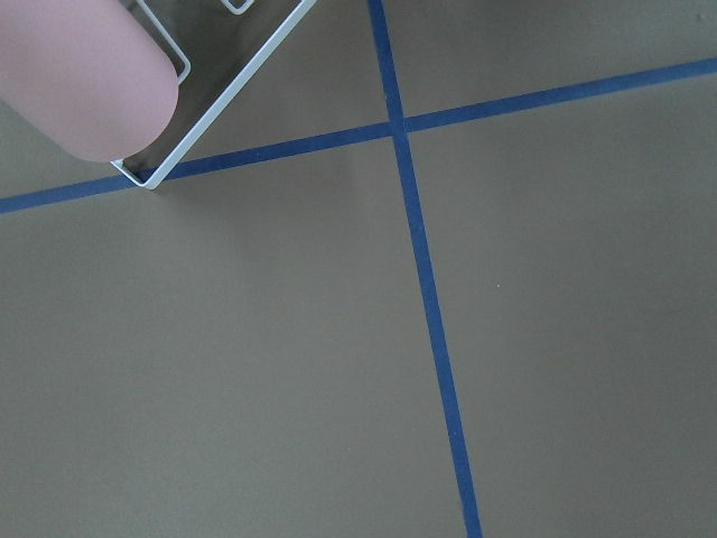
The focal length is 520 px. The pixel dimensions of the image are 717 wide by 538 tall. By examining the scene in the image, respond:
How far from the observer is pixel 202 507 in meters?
0.348

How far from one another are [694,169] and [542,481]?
8.83 inches

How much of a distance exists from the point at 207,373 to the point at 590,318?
0.254 m

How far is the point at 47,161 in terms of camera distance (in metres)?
0.351

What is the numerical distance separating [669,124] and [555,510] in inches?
10.27

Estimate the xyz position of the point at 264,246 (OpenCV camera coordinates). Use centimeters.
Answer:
(-6.2, -1.7, 34.6)

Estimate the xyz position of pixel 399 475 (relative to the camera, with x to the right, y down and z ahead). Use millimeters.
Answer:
(27, 134, 343)

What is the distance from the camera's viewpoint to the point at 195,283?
0.348m

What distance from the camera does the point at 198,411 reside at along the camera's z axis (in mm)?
348

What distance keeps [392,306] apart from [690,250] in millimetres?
195

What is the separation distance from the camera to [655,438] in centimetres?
33.6

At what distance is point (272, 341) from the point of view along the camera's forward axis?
346 millimetres

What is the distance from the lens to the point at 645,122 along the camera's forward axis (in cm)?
33.6

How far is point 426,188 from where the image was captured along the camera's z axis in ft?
1.122

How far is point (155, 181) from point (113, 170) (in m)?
0.030

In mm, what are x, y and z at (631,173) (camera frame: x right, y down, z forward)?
(176, -64, 337)

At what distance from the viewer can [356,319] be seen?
344mm

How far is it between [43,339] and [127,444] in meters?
0.091
